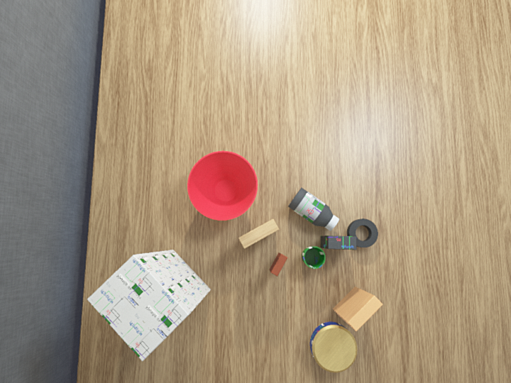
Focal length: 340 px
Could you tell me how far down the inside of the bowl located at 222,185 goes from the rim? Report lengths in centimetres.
7.0 cm
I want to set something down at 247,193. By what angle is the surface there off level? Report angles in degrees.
59°
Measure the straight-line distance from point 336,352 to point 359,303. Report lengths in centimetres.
11.6 cm
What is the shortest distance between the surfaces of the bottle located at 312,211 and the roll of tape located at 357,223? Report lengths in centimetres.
2.9 cm
